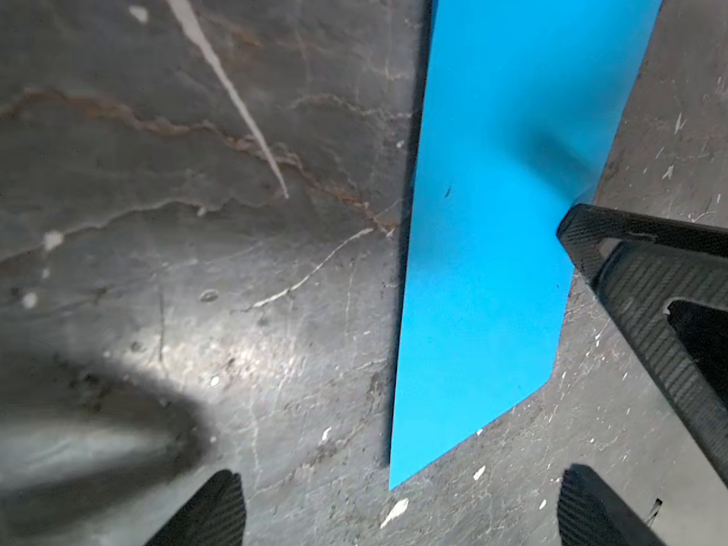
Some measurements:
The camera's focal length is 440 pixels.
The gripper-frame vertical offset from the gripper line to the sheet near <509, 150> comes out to 54 millimeters up.
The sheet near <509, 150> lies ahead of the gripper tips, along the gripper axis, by 68 millimeters.
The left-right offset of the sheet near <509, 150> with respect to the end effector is 34 millimeters right.
